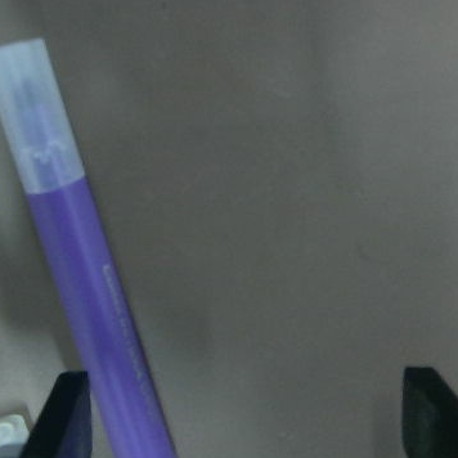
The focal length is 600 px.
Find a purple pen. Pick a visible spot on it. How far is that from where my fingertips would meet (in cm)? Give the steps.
Where the fingertips would meet: at (244, 390), depth ~ 16.0 cm
Purple pen: at (18, 67), depth ~ 14.6 cm
Ahead = object depth - fingertip depth = 14.6 - 16.0 = -1.4 cm
Right of the fingertips ~ -5.6 cm
Down from the fingertips ~ -8.4 cm
Distance = sqrt(ahead**2 + right**2 + down**2) = sqrt((-1.4)**2 + (-5.6)**2 + (-8.4)**2) = 10.2 cm
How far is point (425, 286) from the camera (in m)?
0.176
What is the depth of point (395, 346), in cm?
17.8
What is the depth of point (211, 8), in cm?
15.2
